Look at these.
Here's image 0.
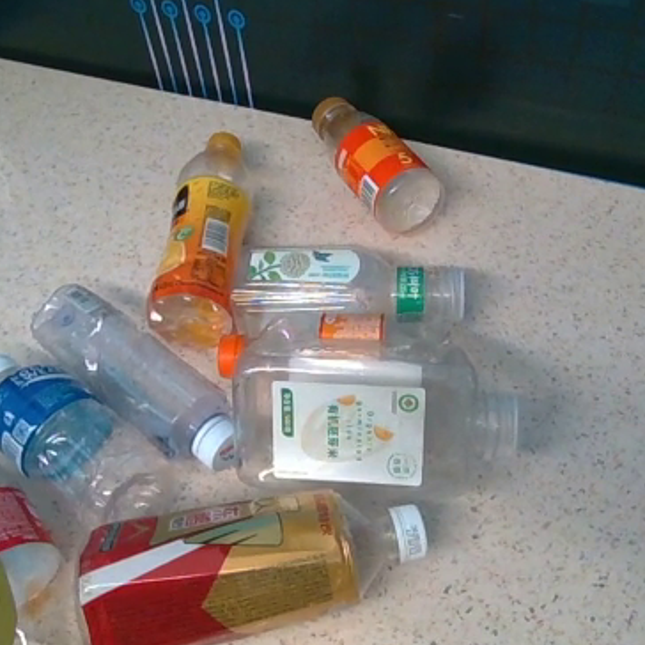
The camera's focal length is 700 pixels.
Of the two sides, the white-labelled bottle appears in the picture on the left.
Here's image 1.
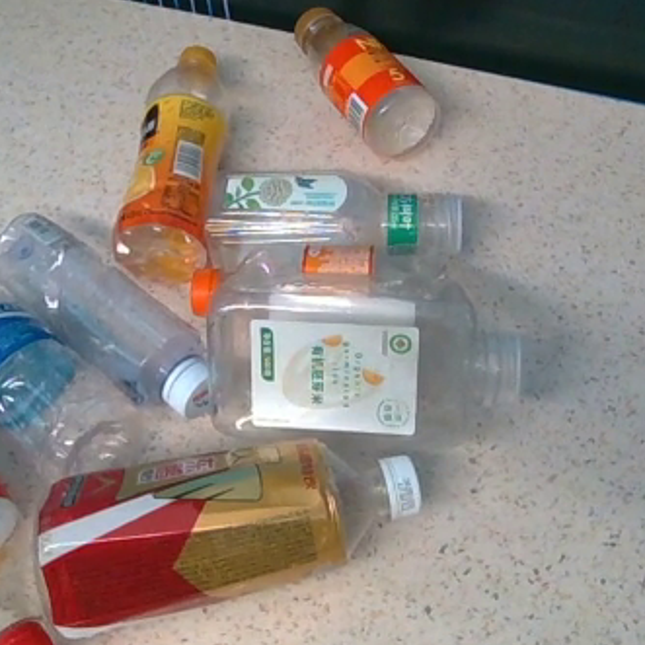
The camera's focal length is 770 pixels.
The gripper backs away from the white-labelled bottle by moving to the right.
